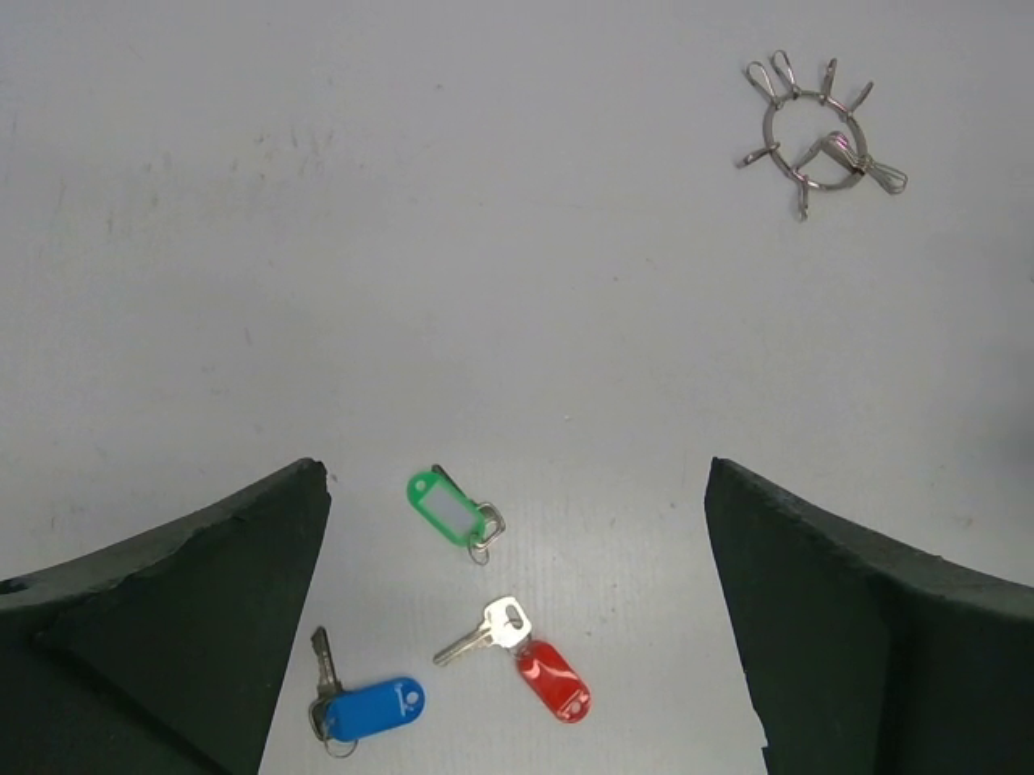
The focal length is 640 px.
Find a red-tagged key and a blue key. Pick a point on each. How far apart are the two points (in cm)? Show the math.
Red-tagged key: at (543, 669), depth ≈ 33.1 cm
Blue key: at (385, 706), depth ≈ 31.2 cm
Gap across the image ≈ 8.0 cm
Depth gap = 33.1 − 31.2 = 1.9 cm
Straight-line distance = √(gap across the image² + depth gap²) = √(8.0² + 1.9²) = 8.2 cm
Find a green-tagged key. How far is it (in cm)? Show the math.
Location: (469, 523)
Edge pixels: (413, 478), (493, 540)
Span in the image = √((493 − 413)² + (540 − 478)²) = 101 px
Physical span ≈ 5.6 cm
Distance = focal length × physical span ÷ span in the image = 640 × 5.6 ÷ 101 = 35.5 cm
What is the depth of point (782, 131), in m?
0.463
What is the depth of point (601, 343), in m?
0.390
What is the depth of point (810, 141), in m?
0.467
